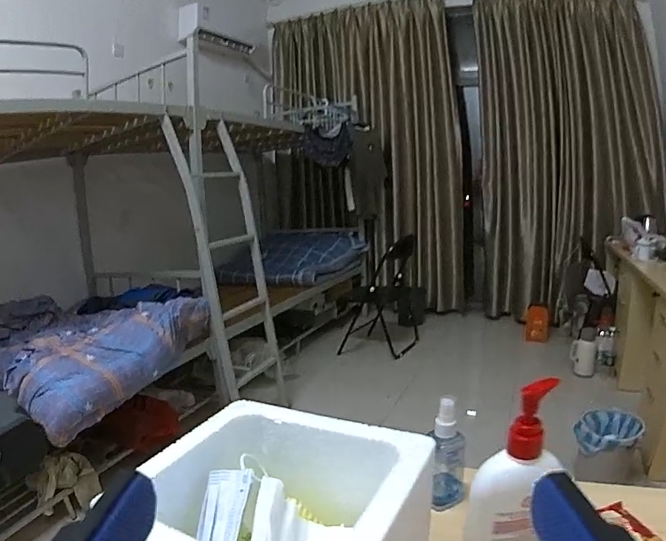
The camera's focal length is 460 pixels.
Prompt: Between the small spray bottle seen at 447,458 and the white pump bottle seen at 509,506, what's closest to the camera?
Response: The white pump bottle.

Prompt: Estimate the distance between the camera and the point at 184,336.
Response: 1.74 meters.

Prompt: Which is more close to camera, the point at 645,209 or the point at 36,196?
Response: The point at 36,196.

Prompt: Which is at less depth: the point at 644,54 or the point at 284,81?
Response: The point at 644,54.

Prompt: What's the z-distance of the point at 341,299 from the camera?
Response: 3.52 meters.

Prompt: Quick one: depth of the point at 511,263?
Response: 3.35 meters.

